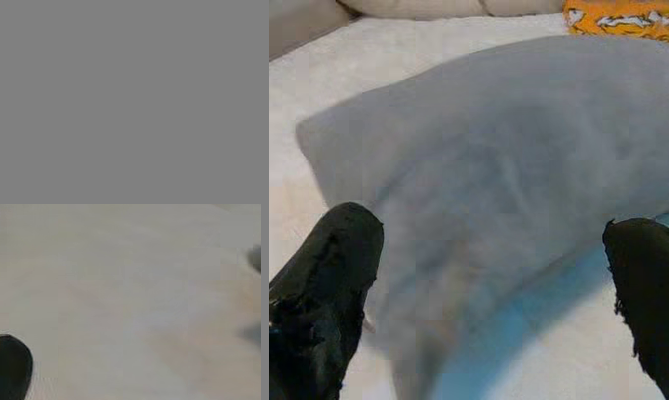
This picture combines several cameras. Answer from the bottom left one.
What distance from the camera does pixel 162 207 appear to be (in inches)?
25.17

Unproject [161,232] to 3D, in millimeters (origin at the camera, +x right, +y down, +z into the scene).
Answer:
(42, -93, 573)

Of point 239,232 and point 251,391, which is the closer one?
point 251,391

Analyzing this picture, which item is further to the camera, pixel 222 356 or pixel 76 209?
pixel 76 209

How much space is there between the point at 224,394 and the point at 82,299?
19.0cm

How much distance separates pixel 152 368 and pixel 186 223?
0.291 meters

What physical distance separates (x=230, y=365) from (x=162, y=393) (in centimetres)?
6.7

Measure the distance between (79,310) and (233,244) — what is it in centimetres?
22.3

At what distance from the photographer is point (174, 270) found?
0.491 meters

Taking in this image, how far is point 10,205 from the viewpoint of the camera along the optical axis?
0.688 m

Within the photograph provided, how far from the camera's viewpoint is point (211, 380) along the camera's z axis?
1.131 ft

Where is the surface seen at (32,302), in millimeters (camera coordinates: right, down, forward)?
(-106, 2, 451)

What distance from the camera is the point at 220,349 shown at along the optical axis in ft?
1.226

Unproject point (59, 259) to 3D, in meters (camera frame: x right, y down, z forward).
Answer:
(-0.090, -0.053, 0.528)

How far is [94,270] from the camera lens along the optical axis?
1.644ft

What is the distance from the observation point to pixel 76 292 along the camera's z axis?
46.3 centimetres

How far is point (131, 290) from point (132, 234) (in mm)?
142

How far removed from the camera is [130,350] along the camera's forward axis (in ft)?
1.244

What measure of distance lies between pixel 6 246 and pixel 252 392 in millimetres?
385

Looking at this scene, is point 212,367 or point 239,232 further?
point 239,232

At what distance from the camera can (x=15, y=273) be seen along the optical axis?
50.5cm
